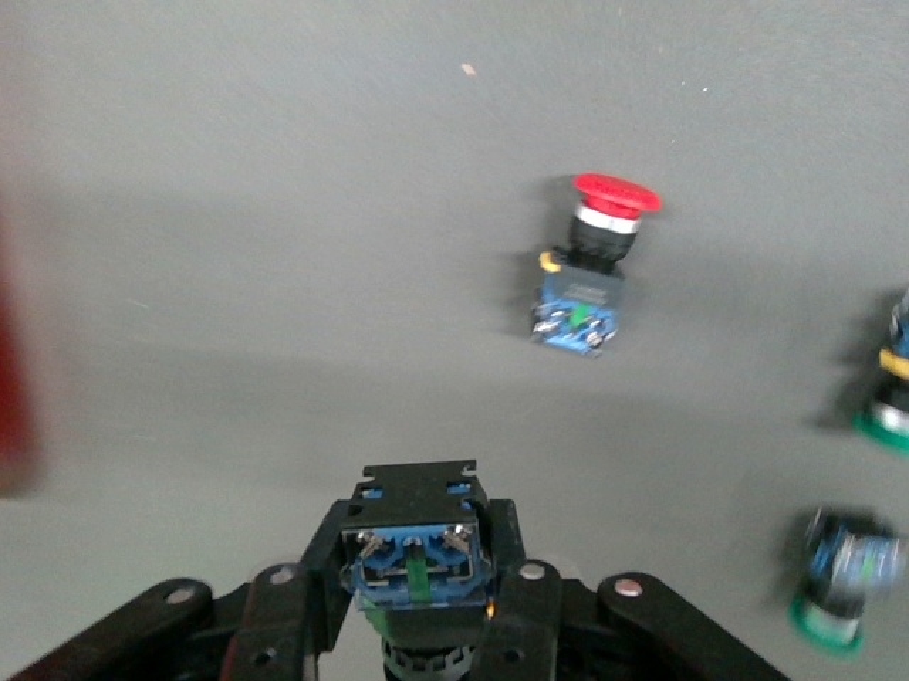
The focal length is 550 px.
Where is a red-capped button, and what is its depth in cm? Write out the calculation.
Pixel: (617, 197)
Opposite edges: (574, 183), (655, 210)
Apparent span = sqrt((655 - 574)^2 + (210 - 183)^2) = 85 px
Physical span ≈ 3.5 cm
Depth = focal length * physical span / apparent span = 550 * 3.5 / 85 = 22.6 cm
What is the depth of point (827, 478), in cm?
30.3
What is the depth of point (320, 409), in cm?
30.9
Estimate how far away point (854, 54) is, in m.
0.226
